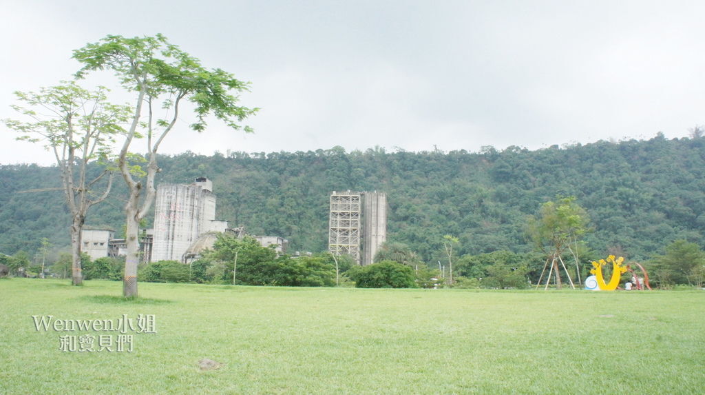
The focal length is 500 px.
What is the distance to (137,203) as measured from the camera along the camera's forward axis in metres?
12.4

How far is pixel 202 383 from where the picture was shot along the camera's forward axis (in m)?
4.31

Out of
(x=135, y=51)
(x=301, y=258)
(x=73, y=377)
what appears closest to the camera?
(x=73, y=377)

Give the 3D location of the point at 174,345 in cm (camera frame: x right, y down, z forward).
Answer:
(-204, 169, 571)

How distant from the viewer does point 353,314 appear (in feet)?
30.5

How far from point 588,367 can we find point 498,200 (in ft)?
255

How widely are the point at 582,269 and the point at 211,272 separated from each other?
29886 mm

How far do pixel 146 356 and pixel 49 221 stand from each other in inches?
3302

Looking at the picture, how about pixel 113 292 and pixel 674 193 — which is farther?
pixel 674 193

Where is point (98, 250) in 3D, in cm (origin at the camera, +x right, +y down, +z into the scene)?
(-2957, 618, 5822)

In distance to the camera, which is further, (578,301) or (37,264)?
(37,264)

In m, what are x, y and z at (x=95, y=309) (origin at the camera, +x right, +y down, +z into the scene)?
(-4.45, 1.94, 8.65)

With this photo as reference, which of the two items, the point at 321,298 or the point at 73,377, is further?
the point at 321,298

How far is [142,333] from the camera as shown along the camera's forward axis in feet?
20.8

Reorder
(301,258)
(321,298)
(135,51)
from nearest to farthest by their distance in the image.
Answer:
(135,51)
(321,298)
(301,258)

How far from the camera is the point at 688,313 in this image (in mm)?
9609

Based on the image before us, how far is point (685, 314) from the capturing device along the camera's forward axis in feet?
30.6

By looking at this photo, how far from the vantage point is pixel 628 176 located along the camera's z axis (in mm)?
72188

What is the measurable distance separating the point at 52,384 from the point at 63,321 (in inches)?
127

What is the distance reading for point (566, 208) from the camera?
1100 inches

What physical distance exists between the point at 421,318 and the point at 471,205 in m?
71.5

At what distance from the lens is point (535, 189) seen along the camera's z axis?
77812 mm

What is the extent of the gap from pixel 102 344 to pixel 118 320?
176 centimetres
